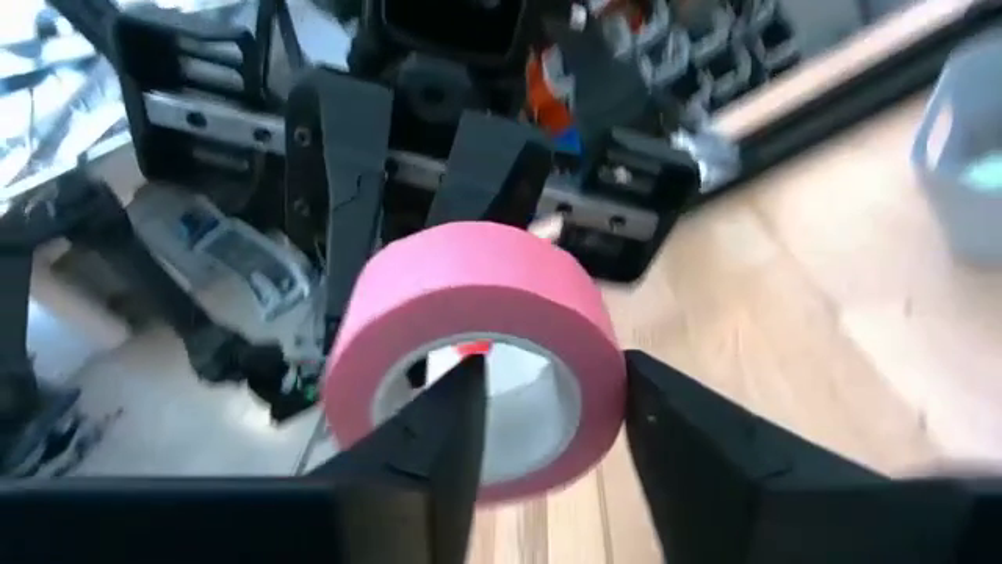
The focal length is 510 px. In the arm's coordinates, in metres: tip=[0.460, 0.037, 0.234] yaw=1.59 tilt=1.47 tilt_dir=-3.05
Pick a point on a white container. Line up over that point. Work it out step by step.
White container: at (958, 138)
Where the gripper would land: (562, 385)
Gap right in the picture ≈ 0.243 m
Gap up in the picture ≈ 0.262 m
Picture right, in the arm's axes = (cos(yaw), sin(yaw)) = (cos(1.59), sin(1.59)) = (-0.019, 1.000)
Picture up, in the arm's axes = (-sin(yaw), cos(yaw)) = (-1.000, -0.019)
Move = gap right · picture right + gap up · picture up = 0.243 · (-0.019, 1.000) + 0.262 · (-1.000, -0.019) = (-0.267, 0.238) m
Target = tip + move = (0.460, 0.037) + (-0.267, 0.238) = (0.193, 0.275) m
Length of the move = √((-0.267)² + 0.238²) = 0.358 m
Lined up before moving (within 0.02 m)? 0.358 ≥ 0.02, so no
